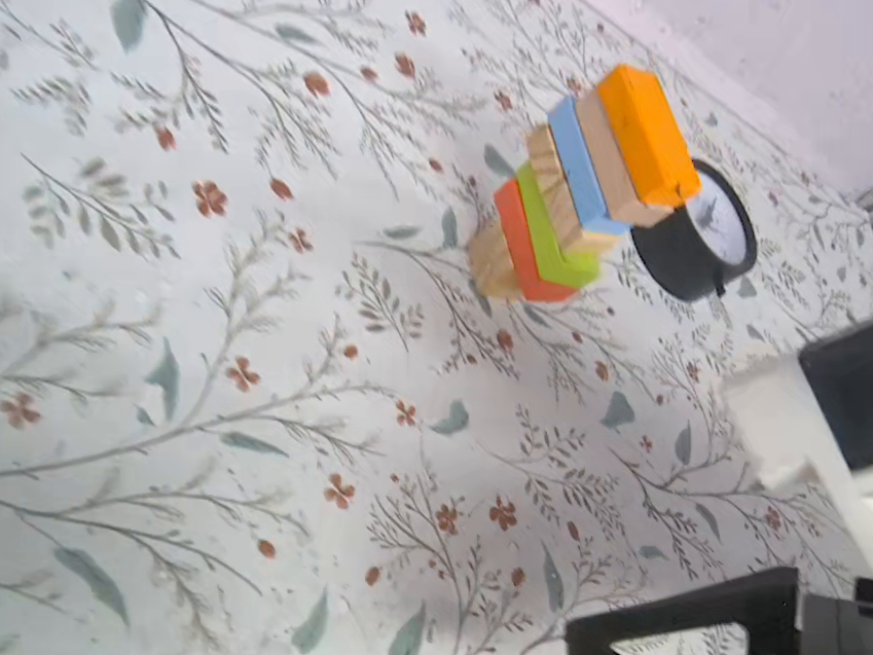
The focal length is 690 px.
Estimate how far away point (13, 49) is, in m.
0.288
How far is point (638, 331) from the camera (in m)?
0.460
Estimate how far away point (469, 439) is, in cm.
35.0
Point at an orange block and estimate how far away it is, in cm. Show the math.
Pixel: (652, 142)
Edge pixels: (619, 65), (677, 206)
Size in the image = sqrt((677 - 619)**2 + (206 - 65)**2) = 152 px
Physical size ~ 6.4 cm
Depth = focal length * physical size / size in the image = 690 * 6.4 / 152 = 29.1 cm
